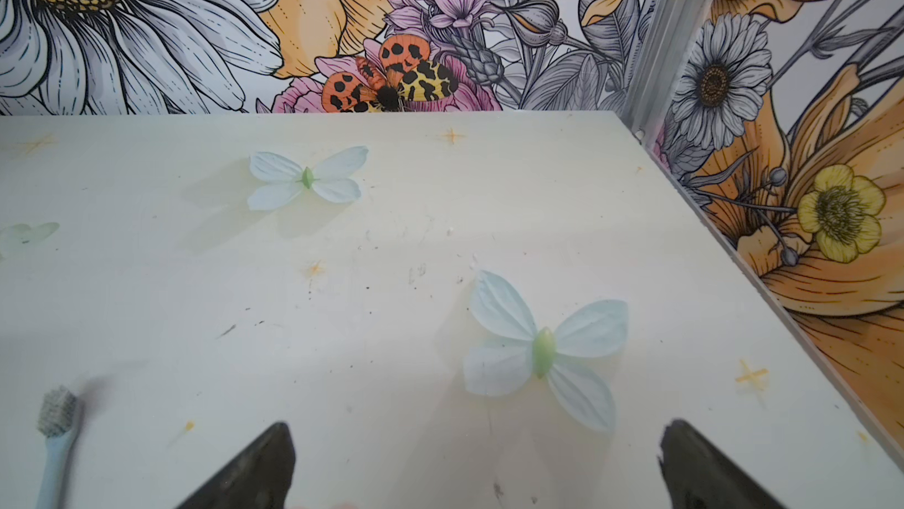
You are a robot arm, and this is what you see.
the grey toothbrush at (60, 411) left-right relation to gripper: Left.
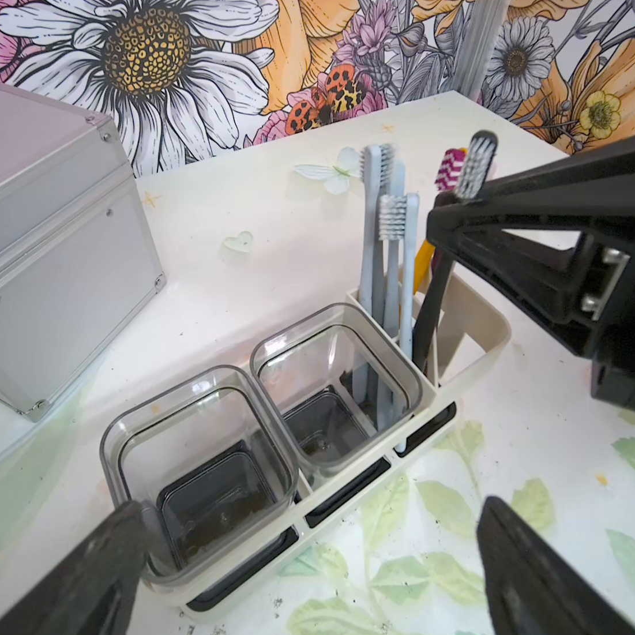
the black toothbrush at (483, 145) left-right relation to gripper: Right.
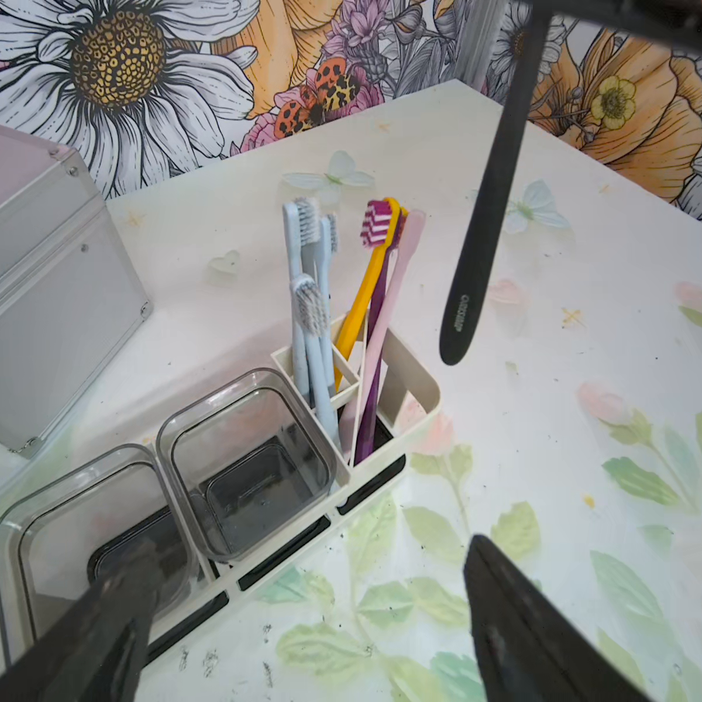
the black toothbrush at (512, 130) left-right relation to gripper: Right.
